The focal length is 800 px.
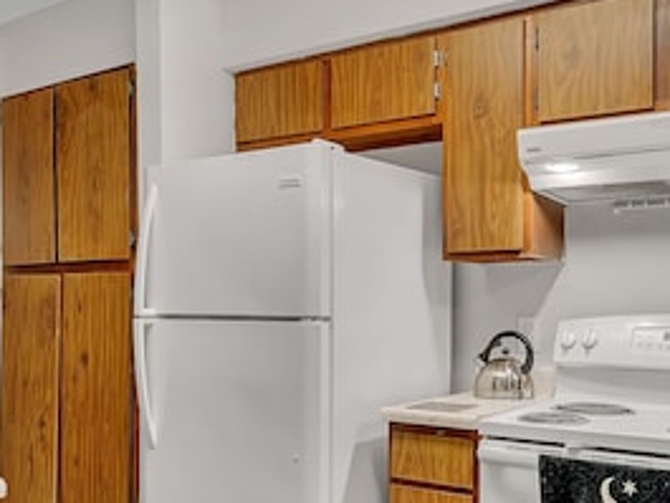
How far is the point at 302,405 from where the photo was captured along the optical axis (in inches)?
89.0

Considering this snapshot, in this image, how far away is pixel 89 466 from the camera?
10.4 feet

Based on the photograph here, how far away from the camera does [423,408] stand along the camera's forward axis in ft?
7.75

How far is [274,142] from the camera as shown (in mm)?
3021

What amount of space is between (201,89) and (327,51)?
508 mm

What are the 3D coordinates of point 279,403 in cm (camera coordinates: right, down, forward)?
(-16, 44, 230)

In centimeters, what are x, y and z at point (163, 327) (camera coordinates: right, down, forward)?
(-54, 24, 258)

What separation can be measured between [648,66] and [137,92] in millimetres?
1783

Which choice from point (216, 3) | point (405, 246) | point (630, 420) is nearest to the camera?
point (630, 420)

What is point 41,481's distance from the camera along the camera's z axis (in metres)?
3.33

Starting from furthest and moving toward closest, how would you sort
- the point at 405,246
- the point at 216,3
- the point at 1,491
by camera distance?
the point at 216,3 → the point at 405,246 → the point at 1,491

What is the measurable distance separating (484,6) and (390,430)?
1.34 metres

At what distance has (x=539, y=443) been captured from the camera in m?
2.01

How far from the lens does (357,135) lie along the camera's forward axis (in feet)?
9.28

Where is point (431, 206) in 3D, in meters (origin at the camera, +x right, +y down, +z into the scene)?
(0.33, -0.15, 2.71)

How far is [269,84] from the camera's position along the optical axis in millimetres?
3049

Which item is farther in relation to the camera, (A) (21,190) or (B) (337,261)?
(A) (21,190)

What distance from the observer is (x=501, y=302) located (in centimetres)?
277

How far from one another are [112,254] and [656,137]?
2.05 metres

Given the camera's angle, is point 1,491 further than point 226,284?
No

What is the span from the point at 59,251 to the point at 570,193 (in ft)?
6.79

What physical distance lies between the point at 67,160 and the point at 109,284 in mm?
574

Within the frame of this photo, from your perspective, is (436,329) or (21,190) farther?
(21,190)
